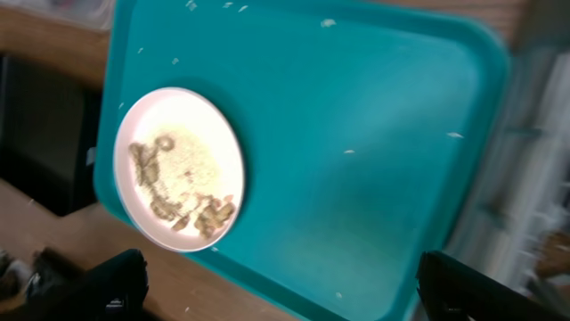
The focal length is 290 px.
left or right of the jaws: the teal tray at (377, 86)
right
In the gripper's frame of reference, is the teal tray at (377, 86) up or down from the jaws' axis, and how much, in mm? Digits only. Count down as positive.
-23
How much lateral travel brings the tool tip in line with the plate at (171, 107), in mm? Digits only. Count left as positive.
130
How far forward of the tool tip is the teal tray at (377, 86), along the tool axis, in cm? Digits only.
19.2
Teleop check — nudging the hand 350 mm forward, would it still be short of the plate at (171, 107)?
No.
